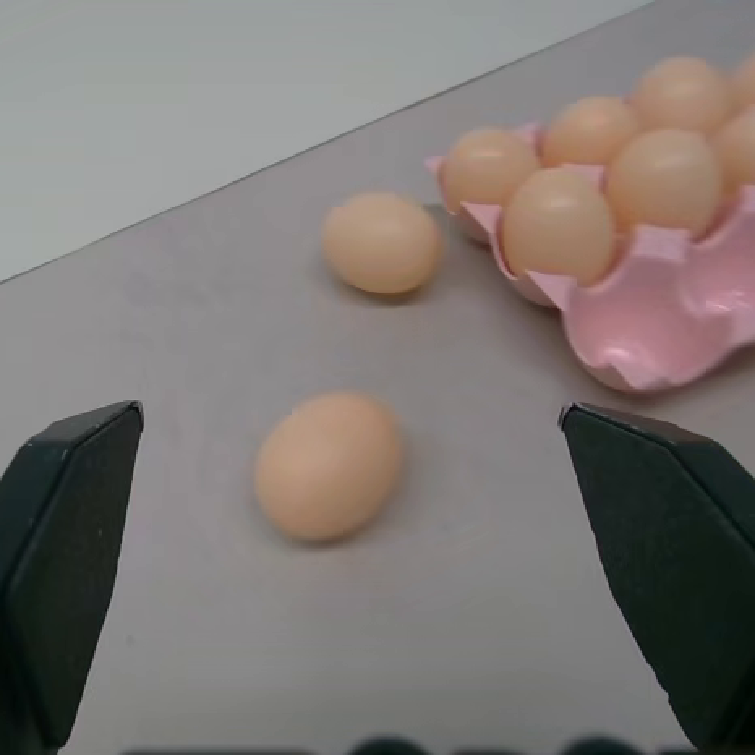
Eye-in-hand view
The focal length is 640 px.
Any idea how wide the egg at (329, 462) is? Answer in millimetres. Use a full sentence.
The breadth of the egg at (329, 462) is about 47 mm.
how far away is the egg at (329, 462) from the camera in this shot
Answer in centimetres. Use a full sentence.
In camera coordinates, the egg at (329, 462) has a depth of 17.4 cm.
